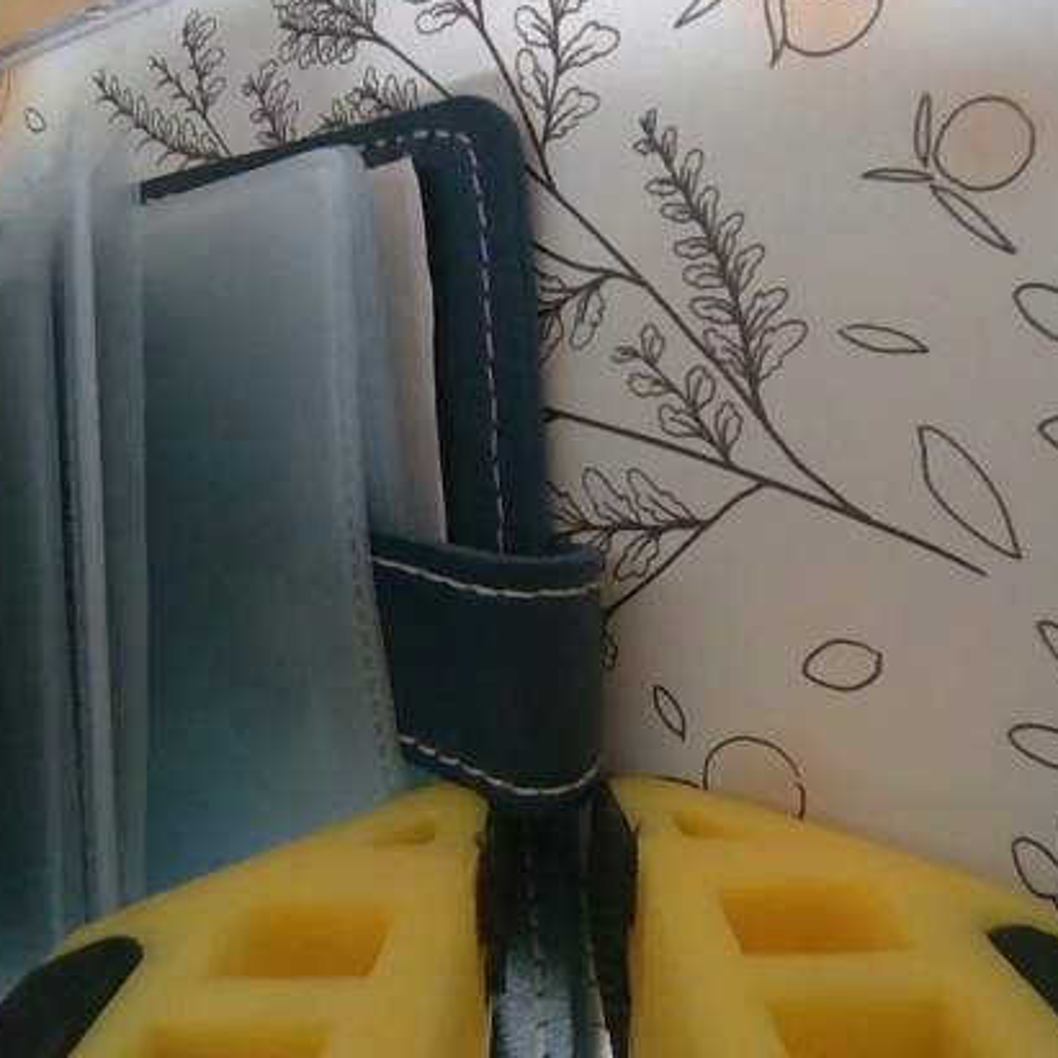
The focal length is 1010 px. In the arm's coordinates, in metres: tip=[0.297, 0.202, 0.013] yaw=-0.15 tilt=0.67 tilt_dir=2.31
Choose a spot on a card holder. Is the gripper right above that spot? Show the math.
Card holder: pixel (487, 338)
Where the gripper would land: (558, 822)
Offset right in the picture ≈ -0.004 m
Offset up in the picture ≈ 0.045 m
Picture right, in the arm's axes = (cos(yaw), sin(yaw)) = (cos(-0.15), sin(-0.15)) = (0.989, -0.149)
Picture up, in the arm's axes = (-sin(yaw), cos(yaw)) = (0.149, 0.989)
Move = offset right × picture right + offset up × picture up = -0.004 × (0.989, -0.149) + 0.045 × (0.149, 0.989) = (0.003, 0.045) m
Goal = tip + move = (0.297, 0.202) + (0.003, 0.045) = (0.300, 0.247) m
Distance to move = √(0.003² + 0.045²) = 0.045 m
Lined up (within 0.02 m)? 0.045 ≥ 0.02, so no
